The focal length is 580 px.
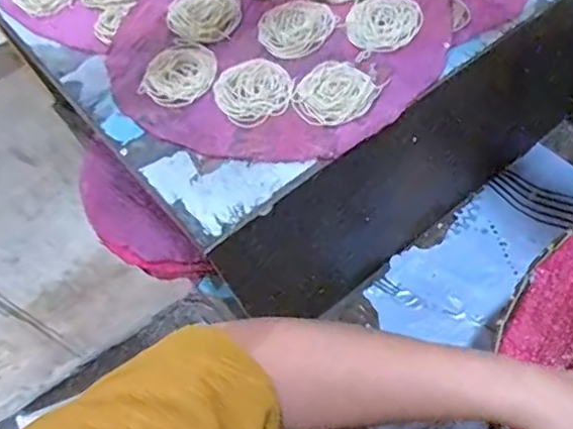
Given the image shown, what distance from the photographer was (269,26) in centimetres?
64.3

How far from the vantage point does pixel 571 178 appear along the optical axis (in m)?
0.730

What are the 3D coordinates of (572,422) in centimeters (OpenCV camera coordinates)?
(15.9, 11.6, 28.9)

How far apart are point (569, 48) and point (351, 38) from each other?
285 mm

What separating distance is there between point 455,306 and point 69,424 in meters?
0.484

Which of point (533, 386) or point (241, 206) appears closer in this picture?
point (533, 386)

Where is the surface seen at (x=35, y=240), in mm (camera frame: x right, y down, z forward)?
(-467, 59, 1265)

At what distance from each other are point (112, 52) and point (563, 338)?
53.2cm

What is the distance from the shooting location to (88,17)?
712 mm

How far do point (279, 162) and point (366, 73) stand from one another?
5.17 inches

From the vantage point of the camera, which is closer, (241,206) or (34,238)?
(241,206)

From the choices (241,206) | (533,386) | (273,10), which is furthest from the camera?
(273,10)

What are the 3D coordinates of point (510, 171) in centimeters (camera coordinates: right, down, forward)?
(30.9, -5.9, 74.7)

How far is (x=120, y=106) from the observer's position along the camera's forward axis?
62.0cm

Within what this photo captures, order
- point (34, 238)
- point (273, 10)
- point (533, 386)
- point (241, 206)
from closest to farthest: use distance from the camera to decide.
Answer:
point (533, 386) → point (241, 206) → point (273, 10) → point (34, 238)

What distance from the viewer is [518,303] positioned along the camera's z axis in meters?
0.434

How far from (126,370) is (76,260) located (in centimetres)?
105.7

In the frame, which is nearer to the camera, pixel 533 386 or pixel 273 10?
pixel 533 386

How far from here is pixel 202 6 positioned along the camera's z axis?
679 mm

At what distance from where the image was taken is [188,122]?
1.951 feet

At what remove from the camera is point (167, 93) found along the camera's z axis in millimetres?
617

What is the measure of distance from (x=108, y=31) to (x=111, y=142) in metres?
0.159

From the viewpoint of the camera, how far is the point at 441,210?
725mm
